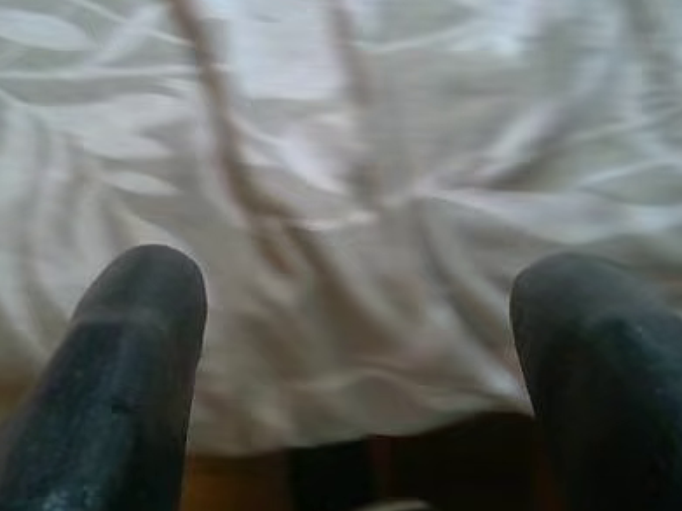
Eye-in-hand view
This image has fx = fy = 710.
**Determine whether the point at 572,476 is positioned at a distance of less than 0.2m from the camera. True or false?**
True

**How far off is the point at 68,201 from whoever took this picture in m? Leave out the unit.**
0.257

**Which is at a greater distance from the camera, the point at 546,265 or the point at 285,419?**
point at 285,419

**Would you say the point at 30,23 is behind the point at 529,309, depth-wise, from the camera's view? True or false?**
True

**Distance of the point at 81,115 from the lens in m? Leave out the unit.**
0.257

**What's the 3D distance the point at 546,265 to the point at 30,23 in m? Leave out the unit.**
0.235

